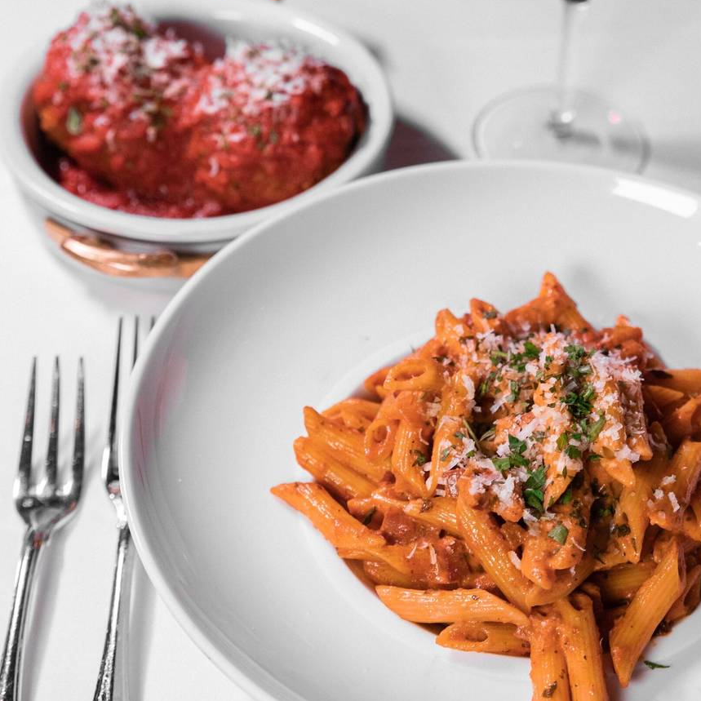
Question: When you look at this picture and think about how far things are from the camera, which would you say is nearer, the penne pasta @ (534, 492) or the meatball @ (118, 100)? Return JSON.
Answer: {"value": "penne pasta"}

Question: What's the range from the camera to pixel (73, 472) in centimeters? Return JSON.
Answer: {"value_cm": 57}

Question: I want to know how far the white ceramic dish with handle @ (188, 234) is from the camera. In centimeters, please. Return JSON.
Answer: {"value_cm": 61}

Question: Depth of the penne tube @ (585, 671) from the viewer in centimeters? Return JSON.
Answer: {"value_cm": 47}

